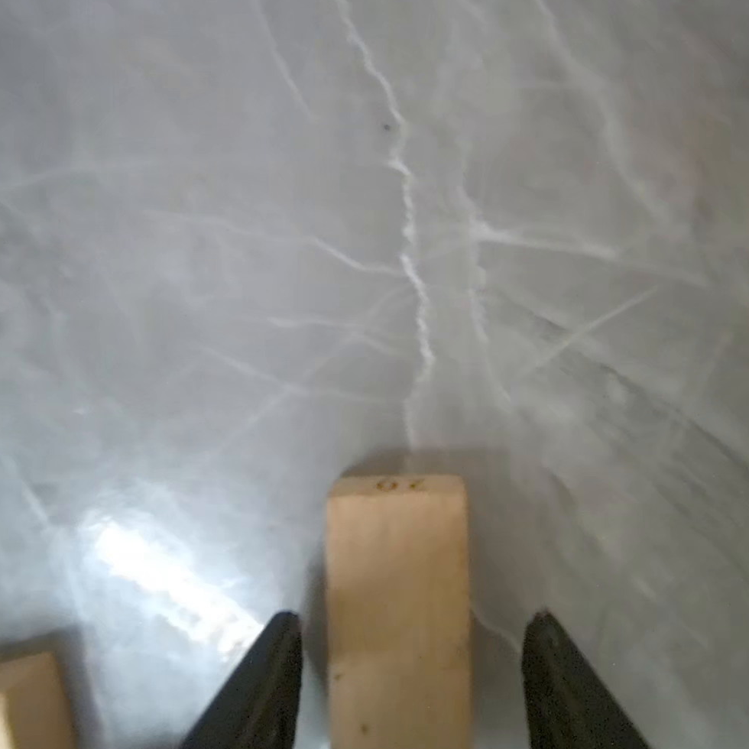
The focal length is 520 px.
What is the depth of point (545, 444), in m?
0.103
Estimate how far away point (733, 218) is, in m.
0.103
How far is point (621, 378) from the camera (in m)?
0.103
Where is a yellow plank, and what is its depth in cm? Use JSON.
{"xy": [394, 517], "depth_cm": 8.7}
